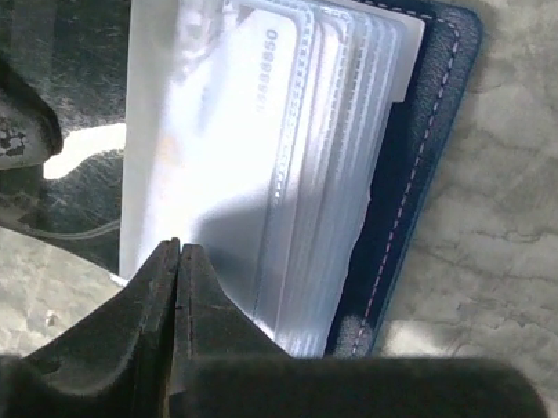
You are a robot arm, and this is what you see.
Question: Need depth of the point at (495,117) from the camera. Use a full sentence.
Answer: The photo places the point at (495,117) at a depth of 120 millimetres.

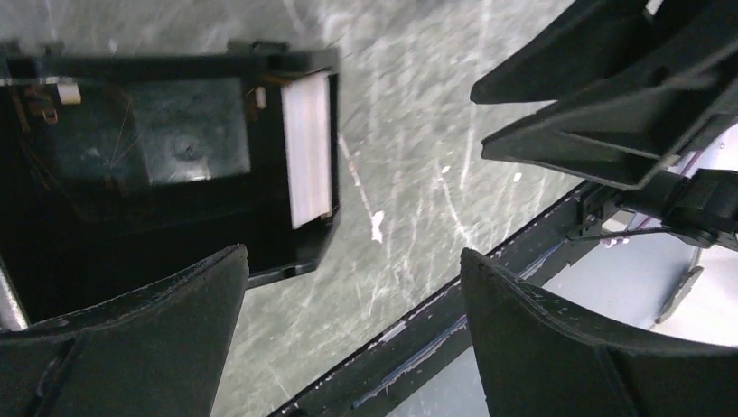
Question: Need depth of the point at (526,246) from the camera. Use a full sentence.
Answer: The photo places the point at (526,246) at a depth of 482 millimetres.

